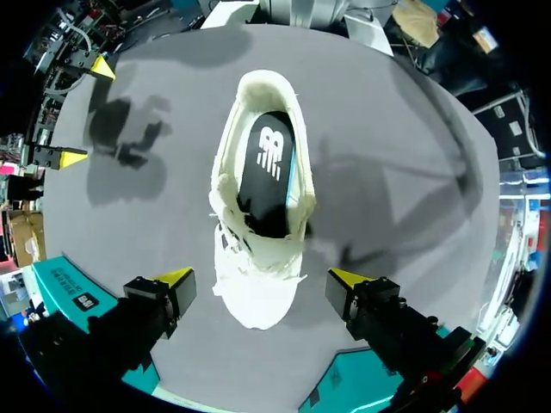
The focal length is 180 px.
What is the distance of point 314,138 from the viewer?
0.236 m

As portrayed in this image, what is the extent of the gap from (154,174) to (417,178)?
434 millimetres

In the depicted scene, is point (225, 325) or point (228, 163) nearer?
point (228, 163)

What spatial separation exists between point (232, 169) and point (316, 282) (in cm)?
19.2

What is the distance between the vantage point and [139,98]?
0.241m

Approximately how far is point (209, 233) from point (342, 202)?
0.188 m

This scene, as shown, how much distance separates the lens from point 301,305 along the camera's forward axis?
9.53 inches

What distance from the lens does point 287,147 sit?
0.194 metres

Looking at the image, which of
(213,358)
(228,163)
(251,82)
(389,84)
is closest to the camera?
(251,82)

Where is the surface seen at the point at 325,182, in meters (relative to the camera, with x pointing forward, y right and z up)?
(0.237, 0.075, 0.031)

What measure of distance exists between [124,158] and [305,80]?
337mm

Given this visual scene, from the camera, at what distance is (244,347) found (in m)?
0.246

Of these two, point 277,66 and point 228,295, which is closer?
point 228,295

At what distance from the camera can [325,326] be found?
0.792ft

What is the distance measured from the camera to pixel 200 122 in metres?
0.240

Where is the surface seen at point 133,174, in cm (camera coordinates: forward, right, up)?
(24.5, -23.3, 5.4)

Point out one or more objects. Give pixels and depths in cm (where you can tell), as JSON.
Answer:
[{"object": "tongue", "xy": [261, 264]}, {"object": "dark insole", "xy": [269, 172], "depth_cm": 19.8}]

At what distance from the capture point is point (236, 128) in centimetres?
16.5
